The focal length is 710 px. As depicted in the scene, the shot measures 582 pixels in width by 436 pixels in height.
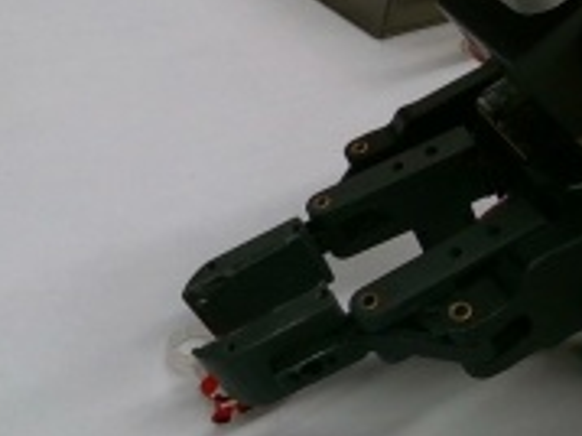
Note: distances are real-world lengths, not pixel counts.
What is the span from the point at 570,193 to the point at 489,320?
0.115 feet

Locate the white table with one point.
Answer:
(56,73)

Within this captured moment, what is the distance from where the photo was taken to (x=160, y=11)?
1.298 ft

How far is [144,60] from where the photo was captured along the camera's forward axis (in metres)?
0.352

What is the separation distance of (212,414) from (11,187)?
0.124m

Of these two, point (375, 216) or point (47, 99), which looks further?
point (47, 99)

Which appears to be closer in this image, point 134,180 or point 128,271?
point 128,271

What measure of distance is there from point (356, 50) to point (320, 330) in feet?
0.817

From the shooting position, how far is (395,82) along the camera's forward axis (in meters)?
0.377

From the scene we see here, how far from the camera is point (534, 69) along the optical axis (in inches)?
6.17

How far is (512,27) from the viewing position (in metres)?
0.159

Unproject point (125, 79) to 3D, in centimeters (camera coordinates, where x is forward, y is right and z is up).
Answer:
(33.5, -8.1, 6.8)

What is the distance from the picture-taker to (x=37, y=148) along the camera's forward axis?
285 mm

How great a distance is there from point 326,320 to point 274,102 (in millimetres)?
181

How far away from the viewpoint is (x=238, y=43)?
14.98 inches

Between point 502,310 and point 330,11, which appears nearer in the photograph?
point 502,310

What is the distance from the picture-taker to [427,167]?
7.78 inches

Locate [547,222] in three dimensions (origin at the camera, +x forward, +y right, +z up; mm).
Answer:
(175, 60, -1)
